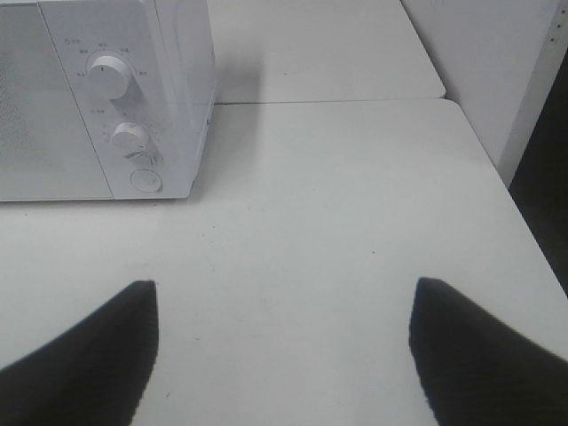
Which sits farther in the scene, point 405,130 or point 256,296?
point 405,130

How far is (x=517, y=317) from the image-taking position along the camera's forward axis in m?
0.427

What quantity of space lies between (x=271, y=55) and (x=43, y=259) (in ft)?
1.831

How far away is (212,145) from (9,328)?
0.338 meters

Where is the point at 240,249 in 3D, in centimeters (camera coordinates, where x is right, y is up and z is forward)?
(-4.9, -6.1, 49.9)

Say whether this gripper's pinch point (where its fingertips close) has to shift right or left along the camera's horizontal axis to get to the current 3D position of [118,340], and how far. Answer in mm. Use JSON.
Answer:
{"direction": "left", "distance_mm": 35}

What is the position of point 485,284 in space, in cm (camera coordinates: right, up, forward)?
(20.6, -9.1, 45.6)

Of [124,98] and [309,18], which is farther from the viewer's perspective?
[309,18]

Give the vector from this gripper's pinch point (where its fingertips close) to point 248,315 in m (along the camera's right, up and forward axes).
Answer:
(-0.034, -0.087, 0.314)

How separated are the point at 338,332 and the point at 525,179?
37.0 cm

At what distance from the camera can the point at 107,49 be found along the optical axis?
41.6cm

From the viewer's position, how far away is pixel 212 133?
67.4 cm

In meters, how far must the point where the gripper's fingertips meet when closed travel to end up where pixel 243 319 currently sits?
0.325

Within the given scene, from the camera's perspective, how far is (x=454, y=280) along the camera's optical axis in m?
0.459

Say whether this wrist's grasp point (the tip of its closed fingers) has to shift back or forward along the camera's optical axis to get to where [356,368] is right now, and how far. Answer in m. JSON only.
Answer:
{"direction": "forward", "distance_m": 0.270}

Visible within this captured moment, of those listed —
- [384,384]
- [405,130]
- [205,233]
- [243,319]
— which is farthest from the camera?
[405,130]

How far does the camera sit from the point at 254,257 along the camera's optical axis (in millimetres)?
489

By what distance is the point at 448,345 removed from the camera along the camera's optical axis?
9.9cm

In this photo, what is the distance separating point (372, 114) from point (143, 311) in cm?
64.0

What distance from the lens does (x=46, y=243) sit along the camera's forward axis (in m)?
0.519

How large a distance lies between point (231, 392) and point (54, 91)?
0.335 m

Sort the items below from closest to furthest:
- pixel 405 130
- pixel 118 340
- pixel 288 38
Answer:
pixel 118 340, pixel 405 130, pixel 288 38

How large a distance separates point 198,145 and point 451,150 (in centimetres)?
35.1

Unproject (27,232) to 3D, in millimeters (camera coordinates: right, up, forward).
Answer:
(-306, -44, 534)

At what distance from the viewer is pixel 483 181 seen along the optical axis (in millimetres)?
575

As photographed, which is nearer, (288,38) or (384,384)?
(384,384)

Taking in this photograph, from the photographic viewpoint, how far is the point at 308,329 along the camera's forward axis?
420mm
